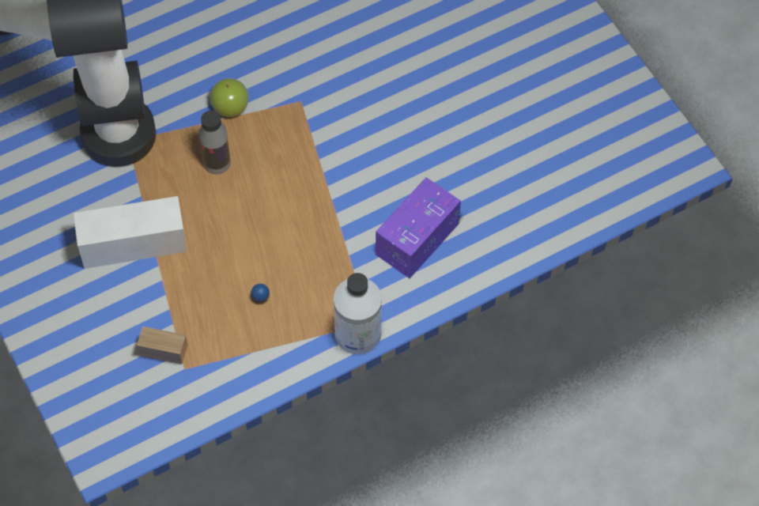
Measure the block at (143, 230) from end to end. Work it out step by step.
Physical size: about 15.6 cm
Endpoints: (77, 241), (182, 224)
Size in pixels = sqrt((182 - 77)^2 + (241 - 224)^2) = 106 px
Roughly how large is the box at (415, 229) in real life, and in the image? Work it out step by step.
Physical size: about 14.1 cm
Endpoints: (386, 262), (448, 192)
Size in pixels = sqrt((448 - 386)^2 + (262 - 192)^2) = 94 px
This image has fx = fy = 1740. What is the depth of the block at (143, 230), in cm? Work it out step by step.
Distance = focal length * physical size / size in pixels = 1740 * 15.6 / 106 = 256.1 cm
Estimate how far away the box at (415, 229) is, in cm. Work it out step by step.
Distance = focal length * physical size / size in pixels = 1740 * 14.1 / 94 = 261.0 cm
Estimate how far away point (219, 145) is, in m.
2.65
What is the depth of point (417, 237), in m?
2.58
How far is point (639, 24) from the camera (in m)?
3.68
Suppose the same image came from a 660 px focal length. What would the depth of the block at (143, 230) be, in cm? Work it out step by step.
Distance = focal length * physical size / size in pixels = 660 * 15.6 / 106 = 97.1 cm
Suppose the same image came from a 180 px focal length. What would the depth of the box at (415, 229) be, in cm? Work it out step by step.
Distance = focal length * physical size / size in pixels = 180 * 14.1 / 94 = 27.0 cm
